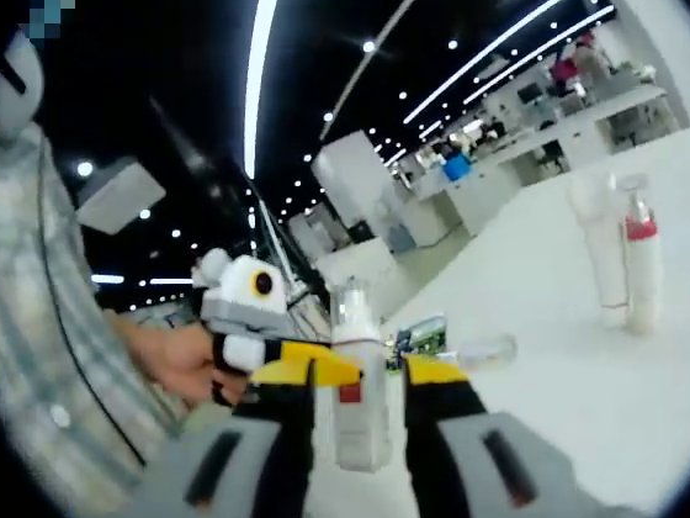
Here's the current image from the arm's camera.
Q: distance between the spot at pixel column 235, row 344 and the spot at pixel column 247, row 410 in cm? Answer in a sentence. Taking depth into account, the spot at pixel column 235, row 344 and the spot at pixel column 247, row 410 are 13.4 cm apart.
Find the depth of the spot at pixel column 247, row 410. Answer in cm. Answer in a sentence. The photo places the spot at pixel column 247, row 410 at a depth of 7.2 cm.
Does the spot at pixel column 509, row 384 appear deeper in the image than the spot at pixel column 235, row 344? yes
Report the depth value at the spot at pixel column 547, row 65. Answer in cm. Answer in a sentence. From where the picture was taken, the spot at pixel column 547, row 65 is about 267.0 cm away.
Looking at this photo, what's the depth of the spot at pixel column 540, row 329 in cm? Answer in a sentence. The depth of the spot at pixel column 540, row 329 is 27.5 cm.
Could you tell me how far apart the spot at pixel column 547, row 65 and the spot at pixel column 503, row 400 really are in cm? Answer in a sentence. Going straight from the spot at pixel column 547, row 65 to the spot at pixel column 503, row 400 covers 581.4 cm.
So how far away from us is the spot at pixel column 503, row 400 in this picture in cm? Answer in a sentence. The spot at pixel column 503, row 400 has a depth from the camera of 22.4 cm.
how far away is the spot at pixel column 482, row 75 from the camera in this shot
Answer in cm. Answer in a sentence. From the viewpoint of this photo, the spot at pixel column 482, row 75 is 383.0 cm away.
